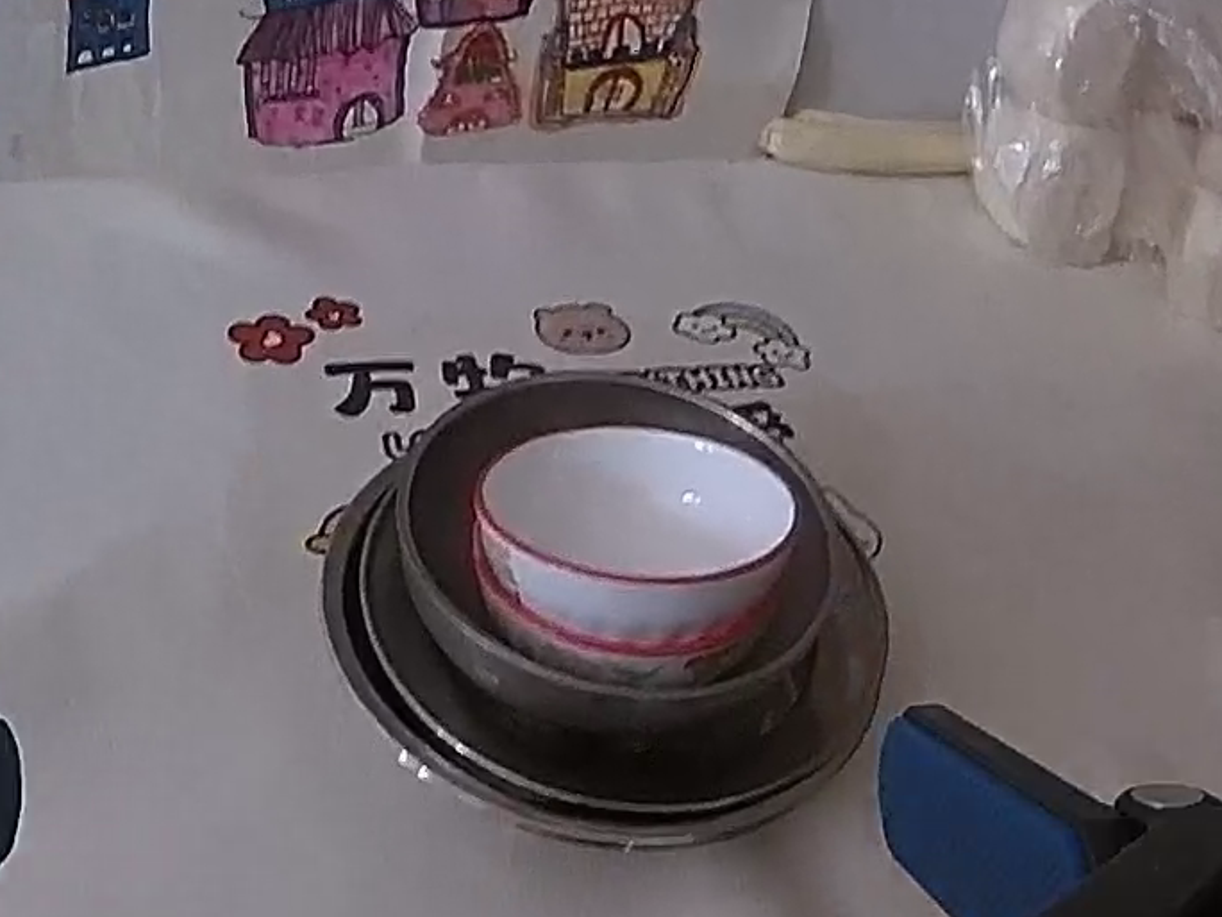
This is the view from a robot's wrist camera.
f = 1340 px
Would turning the camera right swing it toward or away from the cream cloth at pixel column 1163, row 549?
=> Toward.
To set a sponge in the opposite half of the image from the part of the cream cloth at pixel column 1163, row 549, should the robot put it in the right or left half?
=> Left.
